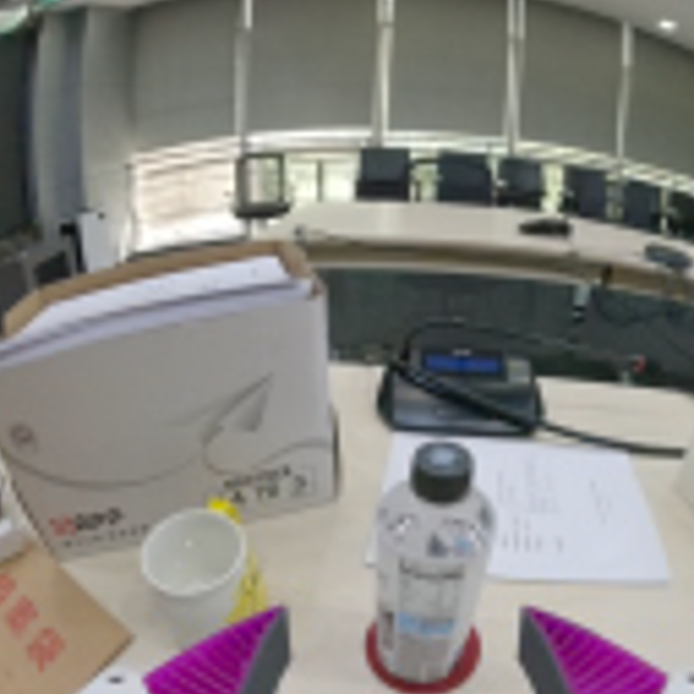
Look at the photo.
Q1. Which one's further back, the white sheet near (560, 505) or the large white box near (155, 374)?
A1. white sheet

Q2. What's the distance from my viewpoint to the surface at (581, 412)? Answer in cm. Round it. Number only.
A2. 61

Q3. Distance of the small pale cup near (193, 554) from the lens? Answer in cm. Round it. Number only.
A3. 35

Q4. how far the worktop near (603, 603) from the small pale cup near (193, 554)
Answer in cm. Round it. Number only.
A4. 36

Q5. which one closer to camera, the worktop near (603, 603) or the surface at (407, 390)?
A5. worktop near (603, 603)

Q6. In this picture, how far from the camera is the surface at (303, 500)? Answer in cm. Round it. Number only.
A6. 45

